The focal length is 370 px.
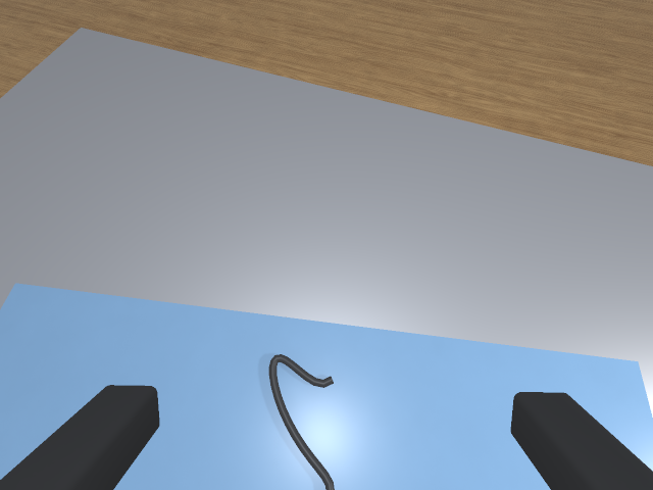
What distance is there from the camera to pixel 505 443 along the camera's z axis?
0.29 metres

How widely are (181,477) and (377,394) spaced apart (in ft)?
0.54

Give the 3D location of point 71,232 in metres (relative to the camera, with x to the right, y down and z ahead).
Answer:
(-0.265, -0.013, 0.383)

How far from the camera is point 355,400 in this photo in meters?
0.30

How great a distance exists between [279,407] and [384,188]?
245 millimetres

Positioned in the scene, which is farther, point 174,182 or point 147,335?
point 174,182

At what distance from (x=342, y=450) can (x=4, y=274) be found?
36.1 cm

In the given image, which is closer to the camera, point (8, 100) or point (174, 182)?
point (174, 182)

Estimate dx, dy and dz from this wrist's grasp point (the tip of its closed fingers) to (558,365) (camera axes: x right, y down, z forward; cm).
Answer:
(19.8, 6.2, 22.2)

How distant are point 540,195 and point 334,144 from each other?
236mm

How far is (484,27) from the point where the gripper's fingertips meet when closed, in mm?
2063

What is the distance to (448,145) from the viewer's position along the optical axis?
43.7 centimetres

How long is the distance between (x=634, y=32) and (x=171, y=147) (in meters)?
2.19

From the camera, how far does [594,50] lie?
1623 mm

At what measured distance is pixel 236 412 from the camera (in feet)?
0.99

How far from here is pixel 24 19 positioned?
176.4 cm

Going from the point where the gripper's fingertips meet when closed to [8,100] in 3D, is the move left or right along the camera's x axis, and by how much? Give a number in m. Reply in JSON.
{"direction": "left", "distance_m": 0.415}

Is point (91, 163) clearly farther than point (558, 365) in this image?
Yes

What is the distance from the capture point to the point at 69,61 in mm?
515

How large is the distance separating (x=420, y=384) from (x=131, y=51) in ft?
1.88

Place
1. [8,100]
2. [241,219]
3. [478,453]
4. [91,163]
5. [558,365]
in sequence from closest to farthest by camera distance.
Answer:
[478,453]
[558,365]
[241,219]
[91,163]
[8,100]

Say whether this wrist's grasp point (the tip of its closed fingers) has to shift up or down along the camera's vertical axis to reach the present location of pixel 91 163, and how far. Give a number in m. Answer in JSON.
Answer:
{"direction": "up", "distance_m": 0.136}

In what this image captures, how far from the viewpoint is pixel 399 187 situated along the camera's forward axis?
408mm

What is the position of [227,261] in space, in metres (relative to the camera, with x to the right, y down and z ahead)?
(-0.099, 0.017, 0.366)

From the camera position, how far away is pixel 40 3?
1829mm

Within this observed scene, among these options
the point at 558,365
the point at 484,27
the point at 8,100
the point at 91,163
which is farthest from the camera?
the point at 484,27

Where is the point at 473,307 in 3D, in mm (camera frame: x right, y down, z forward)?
(137, 58, 342)
